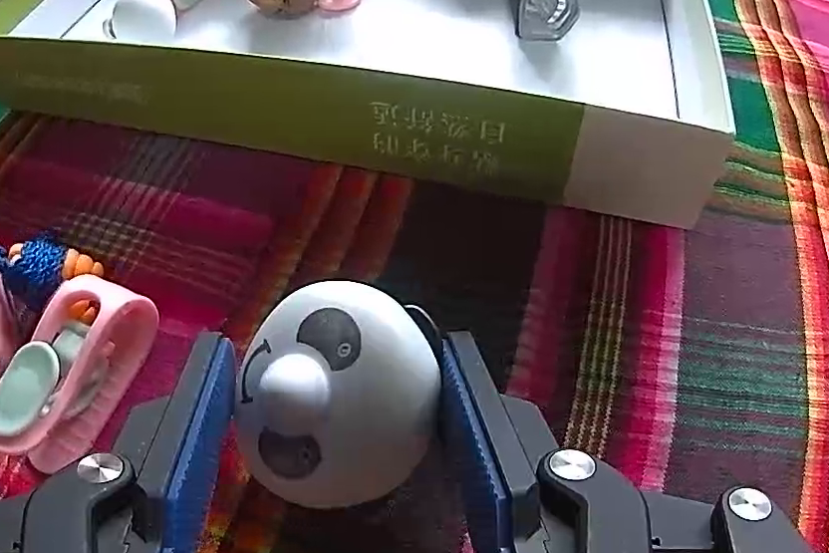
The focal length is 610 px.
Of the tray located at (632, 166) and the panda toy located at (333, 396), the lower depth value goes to the panda toy.
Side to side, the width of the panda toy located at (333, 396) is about 3.8 cm.
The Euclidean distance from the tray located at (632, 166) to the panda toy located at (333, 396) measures 9.0 cm.
